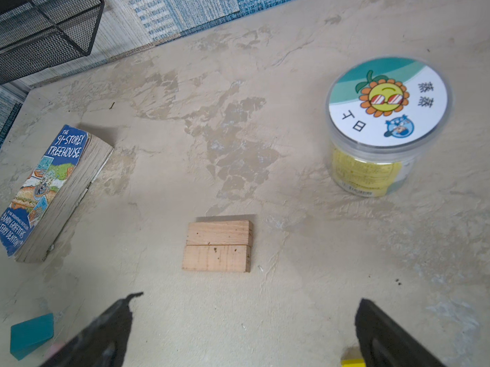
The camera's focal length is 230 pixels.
Operator: How much should the hand move up or down, in its own frame, to line up with the yellow jar at 383,125?
A: 5.0 cm down
B: 5.0 cm up
Robot: B
Operator: The yellow jar at 383,125 is how far from the camera?
A: 16.1 cm
B: 9.7 cm
Robot: A
Operator: Does the end effector need a leftward or rightward shift to align with the yellow jar at 383,125?
A: left
B: right
Robot: B
